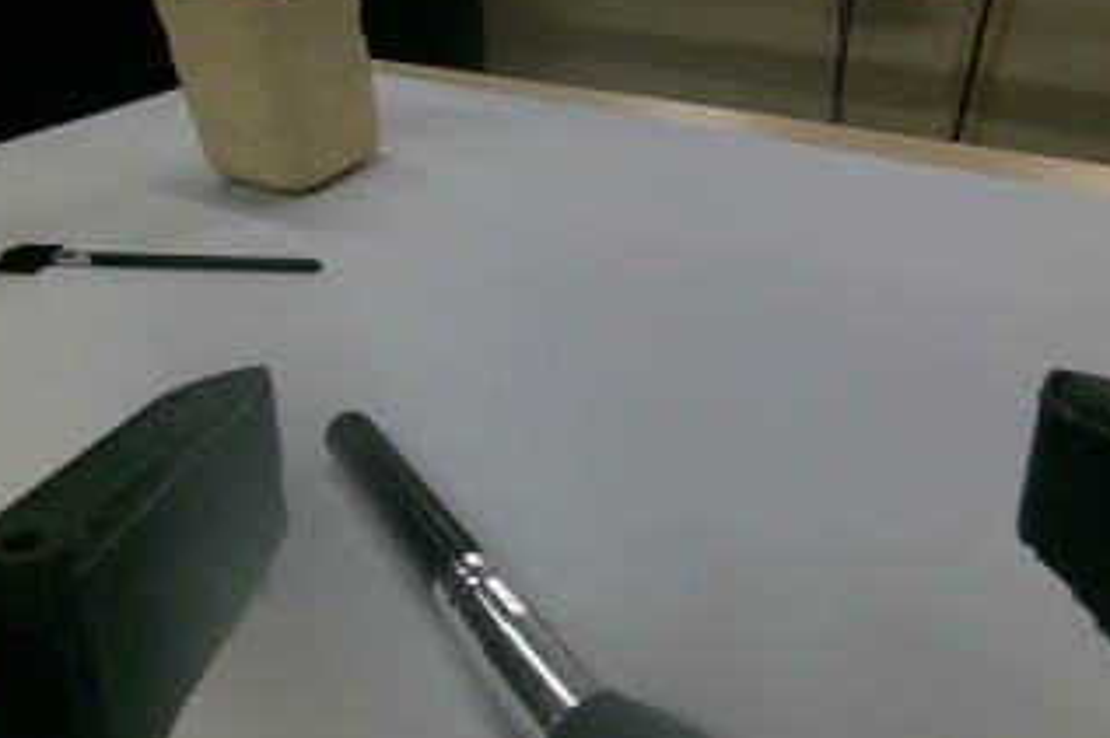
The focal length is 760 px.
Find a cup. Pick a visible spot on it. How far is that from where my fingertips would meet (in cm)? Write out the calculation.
Where the fingertips would meet: pixel (639, 385), depth ~ 11.2 cm
Cup: pixel (257, 15), depth ~ 36.5 cm
Ahead = object depth - fingertip depth = 36.5 - 11.2 = 25.3 cm
Right of the fingertips ~ -16.4 cm
Down from the fingertips ~ -16.4 cm
Total distance = sqrt(ahead**2 + right**2 + down**2) = sqrt(25.3**2 + (-16.4)**2 + (-16.4)**2) = 34.3 cm
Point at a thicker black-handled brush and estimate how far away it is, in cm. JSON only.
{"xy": [590, 725], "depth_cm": 14.4}
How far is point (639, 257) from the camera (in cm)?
34.6
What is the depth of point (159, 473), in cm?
6.7
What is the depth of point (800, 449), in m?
0.238
